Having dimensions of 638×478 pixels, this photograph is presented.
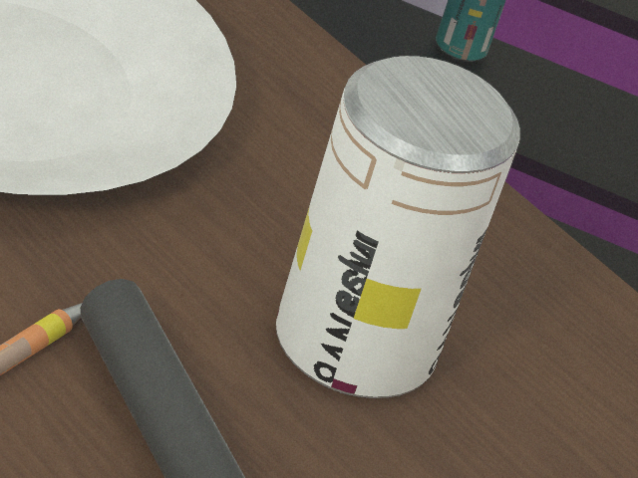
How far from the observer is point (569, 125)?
190.8cm

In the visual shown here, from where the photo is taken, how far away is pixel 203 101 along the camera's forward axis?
34.24 inches

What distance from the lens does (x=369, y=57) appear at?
191.8 cm

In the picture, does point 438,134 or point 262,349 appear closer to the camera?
point 438,134

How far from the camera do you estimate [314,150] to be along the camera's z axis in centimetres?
89.1

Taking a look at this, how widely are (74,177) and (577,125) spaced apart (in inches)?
45.41

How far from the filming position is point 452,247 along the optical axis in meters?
0.73

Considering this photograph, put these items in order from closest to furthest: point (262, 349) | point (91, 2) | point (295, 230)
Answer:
point (262, 349)
point (295, 230)
point (91, 2)

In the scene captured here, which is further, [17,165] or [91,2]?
[91,2]

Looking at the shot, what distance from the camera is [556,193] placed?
7.069 feet

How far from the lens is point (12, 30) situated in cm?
90.1

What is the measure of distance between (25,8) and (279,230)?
0.17 metres

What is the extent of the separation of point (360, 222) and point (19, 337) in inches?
5.31

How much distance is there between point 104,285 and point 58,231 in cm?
6.3

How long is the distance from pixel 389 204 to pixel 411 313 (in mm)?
52

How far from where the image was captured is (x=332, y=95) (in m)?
0.93

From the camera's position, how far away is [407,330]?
2.465 ft

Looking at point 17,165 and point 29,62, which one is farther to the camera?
point 29,62

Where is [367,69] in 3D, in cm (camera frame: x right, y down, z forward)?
(1.8, -6.2, 73.0)

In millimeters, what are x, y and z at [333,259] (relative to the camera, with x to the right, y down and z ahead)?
(5, 8, 740)

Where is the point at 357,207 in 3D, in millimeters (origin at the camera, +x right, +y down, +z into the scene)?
(14, -11, 721)

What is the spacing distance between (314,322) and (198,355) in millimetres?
49

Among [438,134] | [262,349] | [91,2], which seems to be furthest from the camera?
[91,2]
